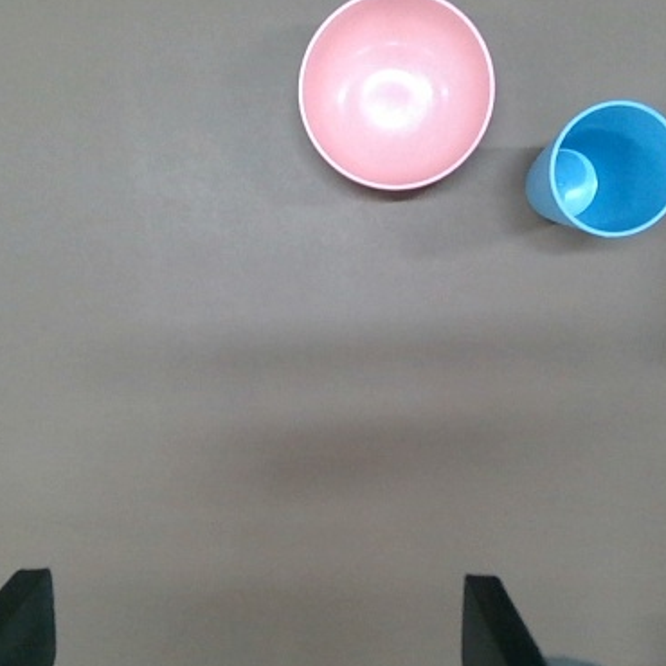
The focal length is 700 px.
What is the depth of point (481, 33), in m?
0.523
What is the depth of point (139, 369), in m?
0.562
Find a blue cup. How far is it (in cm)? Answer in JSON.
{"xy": [607, 179], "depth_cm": 51.4}
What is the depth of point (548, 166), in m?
0.442
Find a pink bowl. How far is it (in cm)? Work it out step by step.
Location: (396, 81)
Endpoints: (326, 159), (467, 18)
Span in the image = √((467 − 326)² + (159 − 18)²) = 199 px
Actual span ≈ 13.6 cm
Distance = focal length × actual span / span in the image = 700 × 13.6 / 199 = 47.8 cm
